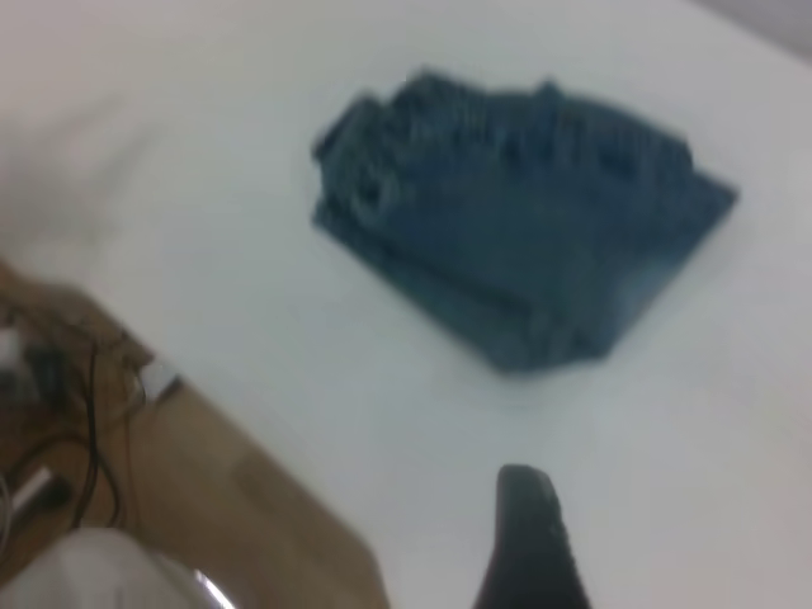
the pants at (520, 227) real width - 0.26 m.
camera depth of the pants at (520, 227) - 0.59 m.
